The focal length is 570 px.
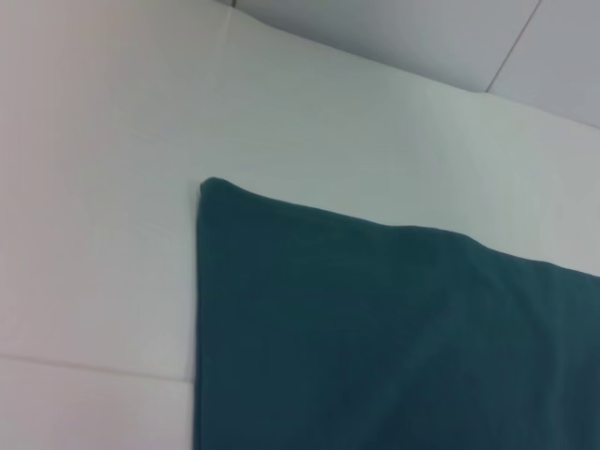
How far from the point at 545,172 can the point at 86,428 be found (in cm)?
59.4

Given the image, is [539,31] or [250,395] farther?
[539,31]

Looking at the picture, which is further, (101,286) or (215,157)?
(215,157)

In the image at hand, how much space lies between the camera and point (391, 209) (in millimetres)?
492

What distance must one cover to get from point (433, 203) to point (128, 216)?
28.2 cm

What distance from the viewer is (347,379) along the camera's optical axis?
32.8 centimetres

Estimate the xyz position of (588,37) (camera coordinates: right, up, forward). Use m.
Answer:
(0.410, 0.267, 0.803)

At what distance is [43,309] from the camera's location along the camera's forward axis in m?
0.296

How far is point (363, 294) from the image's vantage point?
390mm

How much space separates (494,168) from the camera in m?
0.637

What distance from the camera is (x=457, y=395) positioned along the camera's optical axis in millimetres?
348

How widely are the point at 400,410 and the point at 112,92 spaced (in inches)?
13.43

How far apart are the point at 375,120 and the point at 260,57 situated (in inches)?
5.89

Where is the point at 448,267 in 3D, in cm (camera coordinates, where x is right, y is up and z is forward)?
(12.2, -3.1, 45.0)

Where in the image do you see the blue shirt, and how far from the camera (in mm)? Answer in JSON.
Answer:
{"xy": [375, 338], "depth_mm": 361}

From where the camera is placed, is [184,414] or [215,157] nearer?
[184,414]

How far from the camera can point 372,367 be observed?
0.342 metres

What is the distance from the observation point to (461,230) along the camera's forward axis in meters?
0.506
